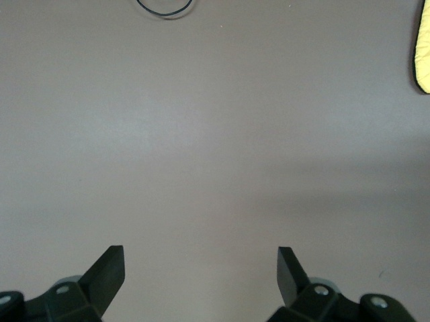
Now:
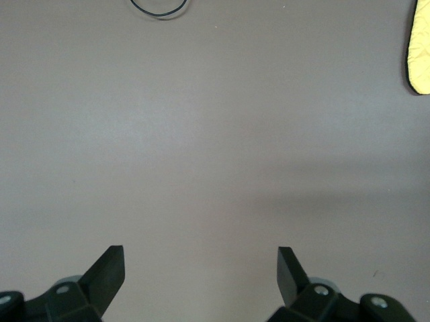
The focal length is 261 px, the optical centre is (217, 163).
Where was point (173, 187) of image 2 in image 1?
[178, 186]
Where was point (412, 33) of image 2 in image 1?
[419, 32]
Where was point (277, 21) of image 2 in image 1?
[282, 20]
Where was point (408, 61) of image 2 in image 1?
[416, 60]
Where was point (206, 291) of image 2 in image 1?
[211, 290]
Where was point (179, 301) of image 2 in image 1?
[184, 300]
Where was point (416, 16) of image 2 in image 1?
[423, 14]
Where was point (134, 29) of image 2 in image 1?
[139, 28]
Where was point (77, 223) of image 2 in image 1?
[83, 221]
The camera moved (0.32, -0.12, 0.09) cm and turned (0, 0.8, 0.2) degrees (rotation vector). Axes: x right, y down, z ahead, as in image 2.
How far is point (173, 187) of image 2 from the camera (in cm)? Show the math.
Same point in image 1: (178, 186)
Lens distortion: small
Corrected for the turn = (178, 186) rotated by (0, -0.8, -0.2) degrees = (174, 186)
Shift in x = 174 - 173 = 1 px, too small to triangulate
Depth by eye: about 60.7 cm
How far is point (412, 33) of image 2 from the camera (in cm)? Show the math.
Same point in image 1: (419, 32)
Lens distortion: small
Corrected for the turn = (419, 32) rotated by (0, -0.8, -0.2) degrees = (413, 33)
Shift in x = 413 - 412 = 1 px, too small to triangulate
Depth by eye: about 55.2 cm
